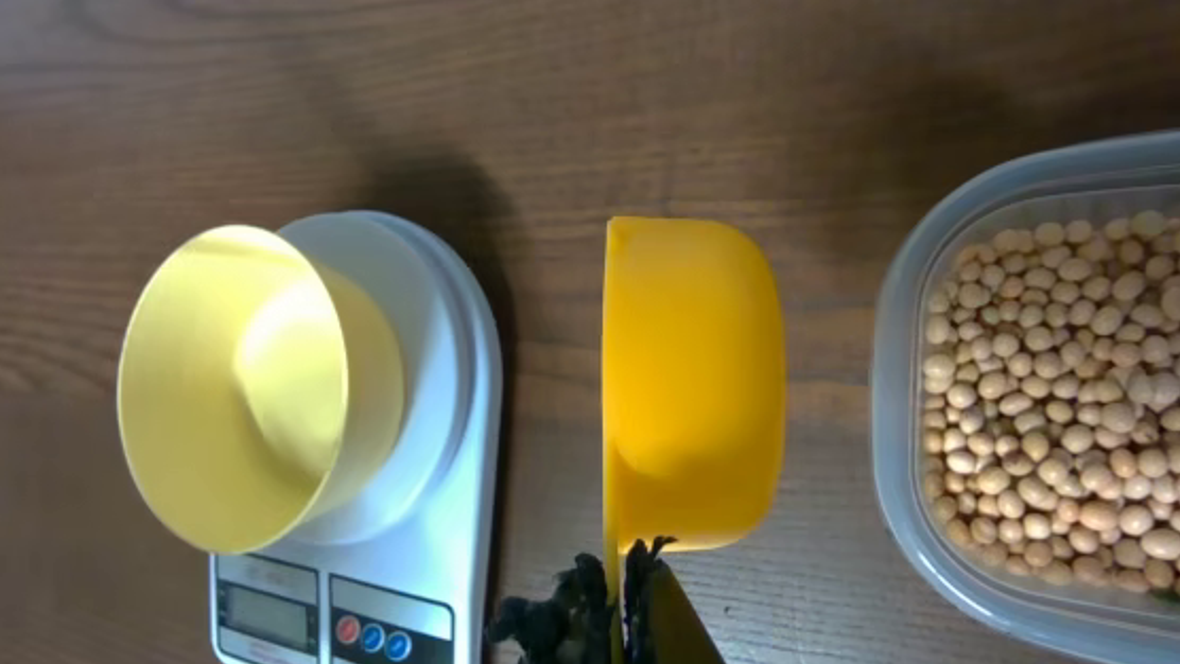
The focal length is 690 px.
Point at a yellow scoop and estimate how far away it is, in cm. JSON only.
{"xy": [695, 353], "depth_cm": 10.2}
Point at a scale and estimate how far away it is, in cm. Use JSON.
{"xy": [344, 607], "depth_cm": 30.1}
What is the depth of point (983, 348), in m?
0.180
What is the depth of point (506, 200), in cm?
30.2
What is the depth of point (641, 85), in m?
0.280
